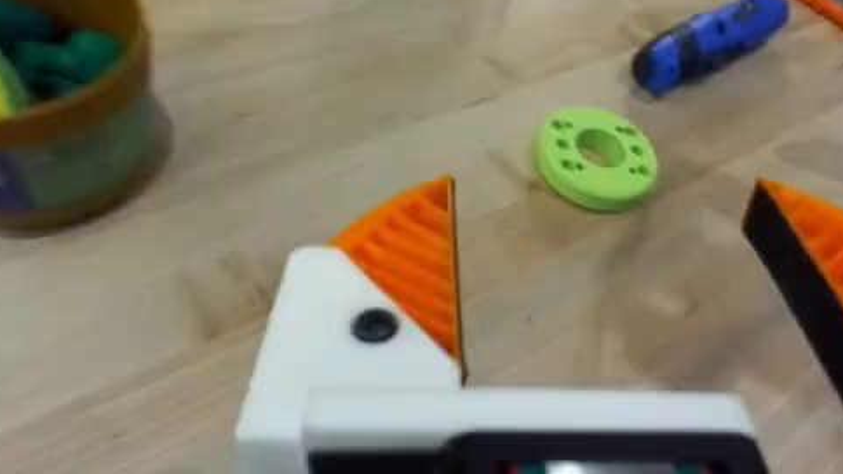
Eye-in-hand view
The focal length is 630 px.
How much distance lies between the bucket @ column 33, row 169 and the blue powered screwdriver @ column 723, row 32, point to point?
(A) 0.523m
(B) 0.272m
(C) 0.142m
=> A
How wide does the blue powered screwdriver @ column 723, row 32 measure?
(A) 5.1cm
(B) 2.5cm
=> A
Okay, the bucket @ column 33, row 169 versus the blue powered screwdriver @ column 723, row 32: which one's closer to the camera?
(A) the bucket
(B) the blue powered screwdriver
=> A
